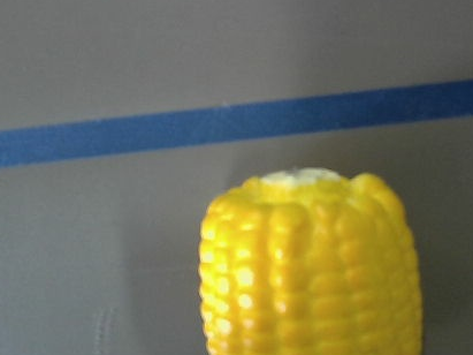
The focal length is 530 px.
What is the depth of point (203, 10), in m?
0.140
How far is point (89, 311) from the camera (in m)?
0.154
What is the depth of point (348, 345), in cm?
10.7
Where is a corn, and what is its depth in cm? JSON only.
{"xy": [311, 310], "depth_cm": 10.6}
